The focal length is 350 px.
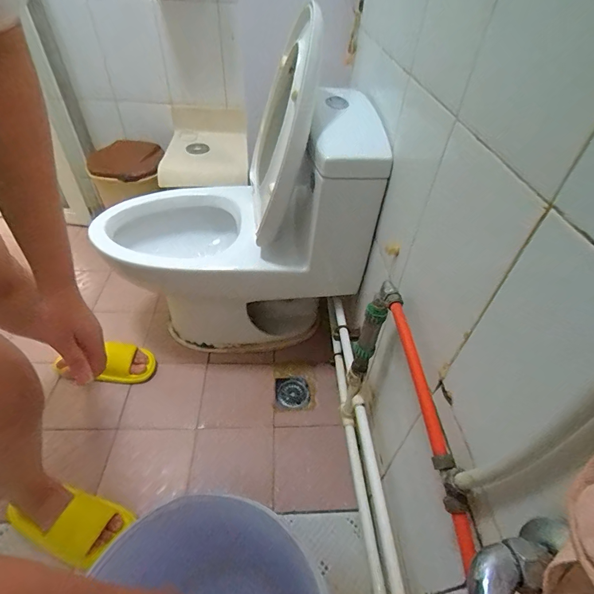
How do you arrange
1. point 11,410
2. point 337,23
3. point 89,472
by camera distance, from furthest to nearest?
point 337,23 → point 89,472 → point 11,410

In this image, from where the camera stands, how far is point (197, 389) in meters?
1.012

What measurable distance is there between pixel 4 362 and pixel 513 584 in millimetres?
608

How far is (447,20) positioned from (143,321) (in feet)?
3.527

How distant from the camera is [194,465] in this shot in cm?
88.4

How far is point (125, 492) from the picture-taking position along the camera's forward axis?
0.824m

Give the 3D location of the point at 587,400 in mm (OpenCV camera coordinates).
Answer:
(207, 74, 251)

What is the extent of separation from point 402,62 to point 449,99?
0.240m

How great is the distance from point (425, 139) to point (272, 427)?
2.508ft

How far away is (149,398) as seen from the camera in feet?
3.237

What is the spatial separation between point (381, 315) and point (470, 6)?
1.344ft

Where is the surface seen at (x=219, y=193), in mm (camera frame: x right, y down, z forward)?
(-230, -308, 1051)

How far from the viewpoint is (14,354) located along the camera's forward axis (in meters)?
0.494

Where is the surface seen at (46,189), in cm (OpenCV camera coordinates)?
(-26.8, -11.5, 37.8)

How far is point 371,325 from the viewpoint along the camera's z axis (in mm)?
622

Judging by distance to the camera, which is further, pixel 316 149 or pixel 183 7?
pixel 183 7

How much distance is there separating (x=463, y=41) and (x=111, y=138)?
137.8 centimetres

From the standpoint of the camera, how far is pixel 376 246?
0.780m

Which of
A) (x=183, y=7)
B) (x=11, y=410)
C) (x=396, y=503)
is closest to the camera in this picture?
(x=11, y=410)

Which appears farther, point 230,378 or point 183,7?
point 183,7

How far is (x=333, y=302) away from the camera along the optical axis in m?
0.935

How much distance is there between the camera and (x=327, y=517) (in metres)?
0.799

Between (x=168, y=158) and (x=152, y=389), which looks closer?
(x=152, y=389)
